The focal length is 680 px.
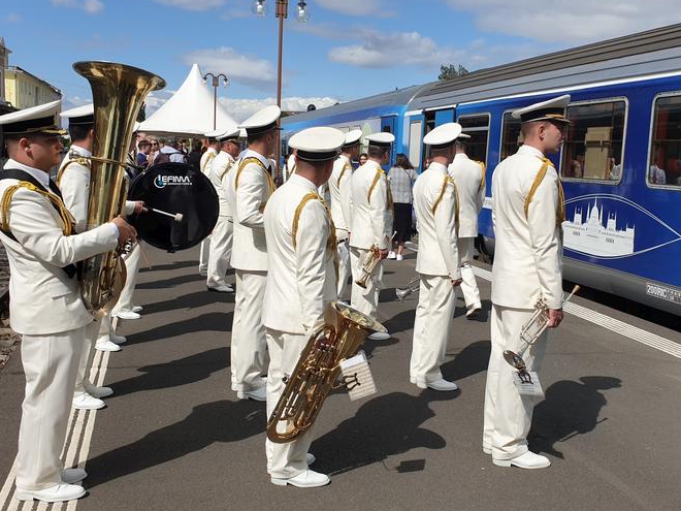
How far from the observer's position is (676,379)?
231 inches

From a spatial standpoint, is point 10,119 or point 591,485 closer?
point 10,119

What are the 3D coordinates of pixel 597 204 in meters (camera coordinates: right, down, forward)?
(3.16, -0.62, 8.51)

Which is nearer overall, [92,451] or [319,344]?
[319,344]

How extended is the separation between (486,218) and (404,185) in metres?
1.62

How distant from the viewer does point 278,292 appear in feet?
12.0

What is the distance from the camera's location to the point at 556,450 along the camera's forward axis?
14.4ft

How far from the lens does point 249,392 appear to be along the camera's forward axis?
514 cm

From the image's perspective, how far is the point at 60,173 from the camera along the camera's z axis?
4.73 meters

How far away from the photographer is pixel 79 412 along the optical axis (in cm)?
471

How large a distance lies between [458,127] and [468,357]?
6.96ft

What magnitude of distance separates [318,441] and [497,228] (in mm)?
1761

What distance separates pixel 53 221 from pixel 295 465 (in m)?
1.83

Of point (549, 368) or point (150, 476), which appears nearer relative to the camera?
point (150, 476)

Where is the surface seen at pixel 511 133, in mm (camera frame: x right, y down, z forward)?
(2682, -1915, 10836)

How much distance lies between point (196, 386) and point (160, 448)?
3.82ft

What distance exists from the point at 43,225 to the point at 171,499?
1.57m

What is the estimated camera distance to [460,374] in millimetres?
5895

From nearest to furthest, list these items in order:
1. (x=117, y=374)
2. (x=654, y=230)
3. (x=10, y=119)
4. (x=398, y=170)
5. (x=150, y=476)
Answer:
(x=10, y=119)
(x=150, y=476)
(x=117, y=374)
(x=654, y=230)
(x=398, y=170)

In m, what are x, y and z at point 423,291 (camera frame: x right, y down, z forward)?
(0.68, 0.30, 5.64)

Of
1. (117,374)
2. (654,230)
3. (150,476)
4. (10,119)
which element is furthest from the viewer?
(654,230)

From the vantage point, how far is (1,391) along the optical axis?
5.04 m

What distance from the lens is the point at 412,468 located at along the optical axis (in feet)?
13.4
